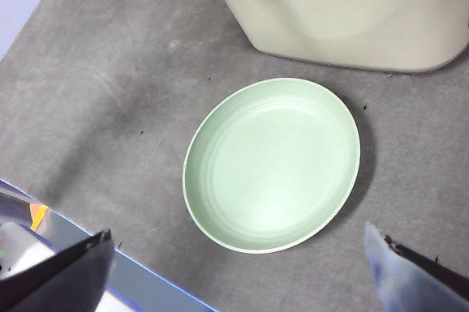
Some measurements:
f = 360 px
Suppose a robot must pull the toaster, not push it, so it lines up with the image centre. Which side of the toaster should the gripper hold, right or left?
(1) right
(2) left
2

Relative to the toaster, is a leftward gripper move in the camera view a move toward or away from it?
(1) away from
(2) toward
1

